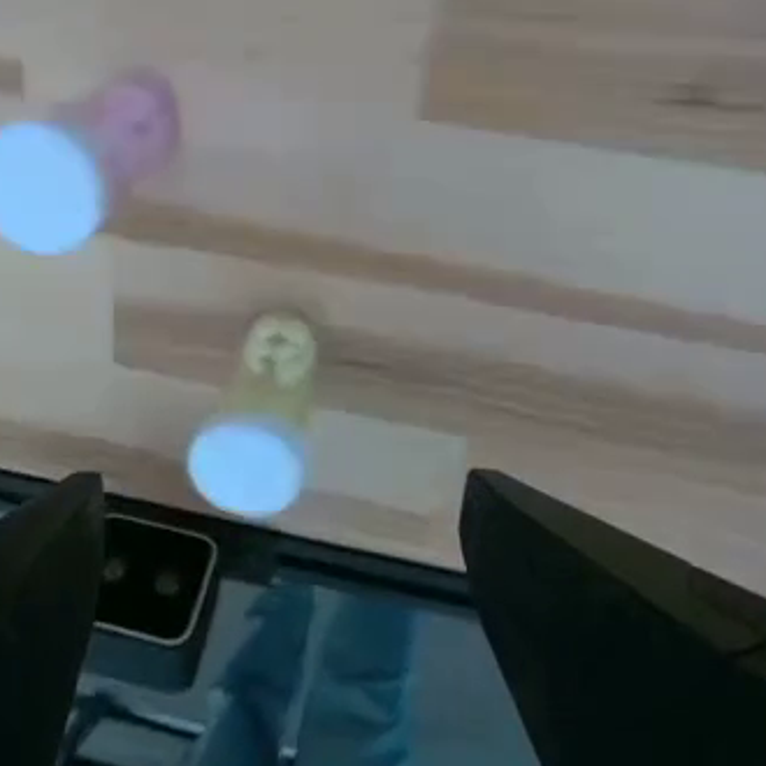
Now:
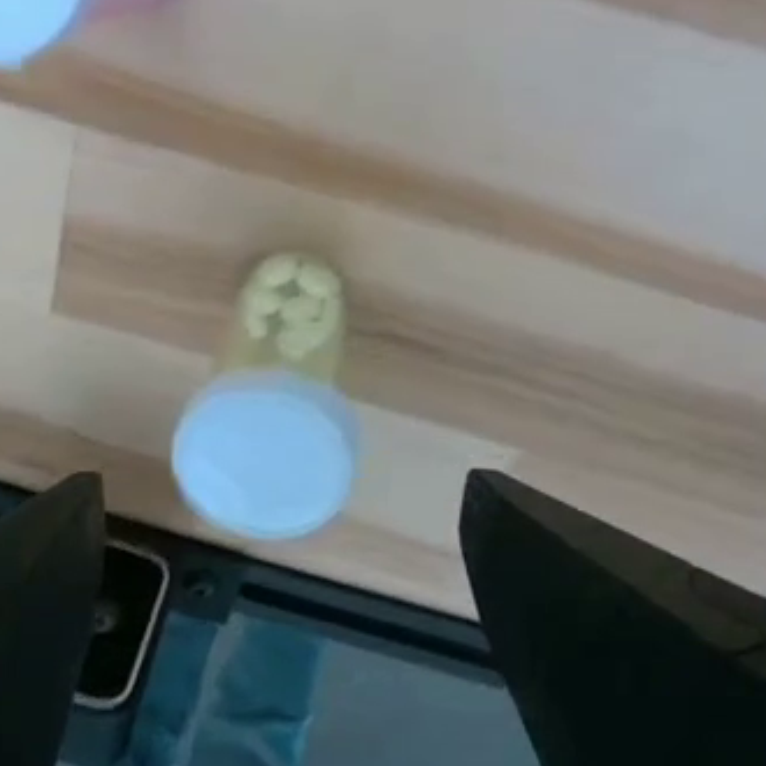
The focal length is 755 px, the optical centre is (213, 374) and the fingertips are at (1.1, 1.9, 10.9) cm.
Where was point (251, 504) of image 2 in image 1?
[241, 495]
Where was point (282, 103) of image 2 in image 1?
[258, 216]
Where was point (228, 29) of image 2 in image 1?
[216, 171]
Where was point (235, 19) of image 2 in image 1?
[220, 165]
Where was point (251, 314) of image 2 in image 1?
[252, 358]
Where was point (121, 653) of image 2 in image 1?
[184, 608]
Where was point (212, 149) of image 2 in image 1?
[218, 247]
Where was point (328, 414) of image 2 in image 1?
[279, 428]
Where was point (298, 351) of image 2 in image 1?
[287, 381]
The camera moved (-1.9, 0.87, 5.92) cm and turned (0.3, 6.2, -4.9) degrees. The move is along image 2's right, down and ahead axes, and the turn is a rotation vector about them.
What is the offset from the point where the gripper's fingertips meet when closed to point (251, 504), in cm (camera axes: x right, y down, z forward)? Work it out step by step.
In image 1: (241, 495)
Lens distortion: small
Corrected for the turn = (241, 495) rotated by (-0.3, -6.2, 4.9) degrees = (149, 498)
Disparity in x = 149 - 251 = -102 px
Pixels from centre = 149 - 213 = -64 px
Depth = (focal length · move right - pixels from centre · move ahead) / disparity = (755 · (-1.9) - (-64) · 5.92) / (-102) = (-1434.5 - (-378.88)) / (-102) = -1055.62 / (-102) = 10.3 cm
Right of the camera = (x - centre x) · depth / focal length = (251 - 213) · 10.3 / 755 = 0.5 cm
Down from the camera = (y - centre y) · depth / focal length = (504 - 374) · 10.3 / 755 = 1.8 cm
Offset = (right, down, depth) - fingertips = (0.5, 1.8, 10.3) - (1.1, 1.9, 10.9) = (-0.6, -0.1, -0.6) cm
Would closing now pinch that exact spot? yes
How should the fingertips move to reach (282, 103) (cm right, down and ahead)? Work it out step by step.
In image 1: (258, 216)
Lens distortion: small
Corrected for the turn = (258, 216) rotated by (-0.3, -6.2, 4.9) degrees = (189, 221)
Disparity in y = 221 - 103 = 118 px
Pixels from centre = 221 - 374 = -153 px
Depth = (focal length · move down - pixels from centre · move ahead) / disparity = (755 · 0.87 - (-153) · 5.92) / 118 = (656.85 - (-905.76)) / 118 = 1562.61 / 118 = 13.2 cm
Right of the camera = (x - centre x) · depth / focal length = (282 - 213) · 13.2 / 755 = 1.2 cm
Down from the camera = (y - centre y) · depth / focal length = (103 - 374) · 13.2 / 755 = -4.7 cm
Offset = (right, down, depth) - fingertips = (1.2, -4.7, 13.2) - (1.1, 1.9, 10.9) = (0.1, -6.6, 2.3) cm
Would closing now pinch that exact spot? no
